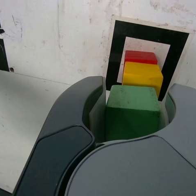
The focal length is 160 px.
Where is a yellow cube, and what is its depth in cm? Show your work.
Pixel: (142, 75)
Endpoints: (123, 71), (162, 82)
Size in the image = sqrt((162 - 123)**2 + (82 - 71)**2) = 41 px
Real size ~ 3.9 cm
Distance from the camera = focal length * real size / size in the image = 160 * 3.9 / 41 = 15.2 cm
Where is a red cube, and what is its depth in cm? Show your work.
Pixel: (140, 56)
Endpoints: (124, 56), (156, 58)
Size in the image = sqrt((156 - 124)**2 + (58 - 56)**2) = 32 px
Real size ~ 3.9 cm
Distance from the camera = focal length * real size / size in the image = 160 * 3.9 / 32 = 19.5 cm
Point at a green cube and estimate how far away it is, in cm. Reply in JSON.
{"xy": [132, 110], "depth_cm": 11.0}
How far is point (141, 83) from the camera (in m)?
0.15
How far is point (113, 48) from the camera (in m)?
0.23
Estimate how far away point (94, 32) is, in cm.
22.2
